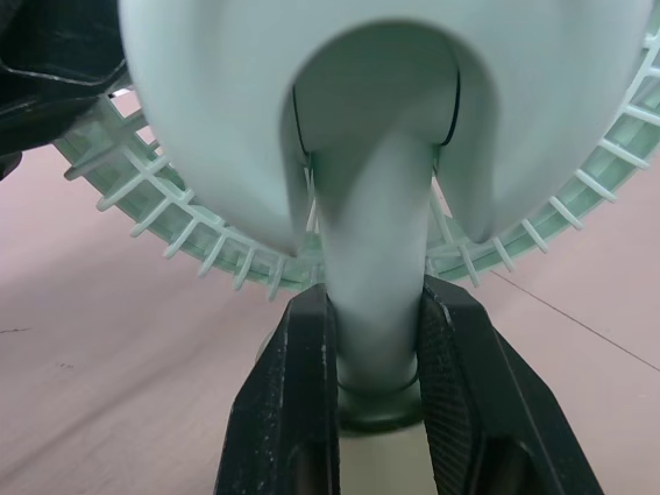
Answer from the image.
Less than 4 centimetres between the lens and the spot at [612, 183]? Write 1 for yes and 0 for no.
0

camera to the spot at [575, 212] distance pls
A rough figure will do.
9 centimetres

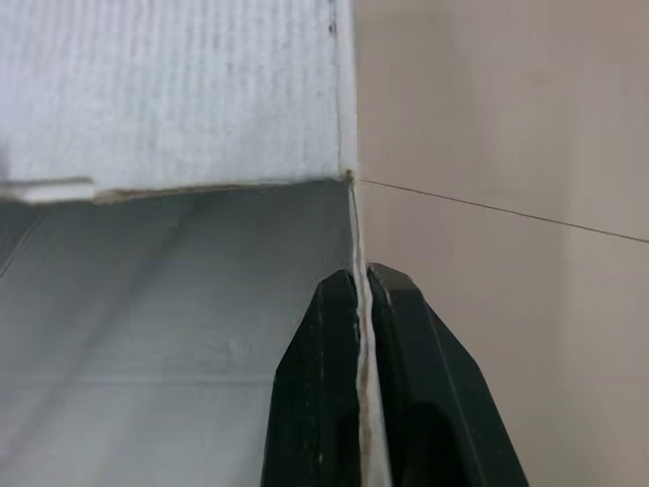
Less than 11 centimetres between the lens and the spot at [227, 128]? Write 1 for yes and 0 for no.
1

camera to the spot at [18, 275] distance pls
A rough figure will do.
16 centimetres

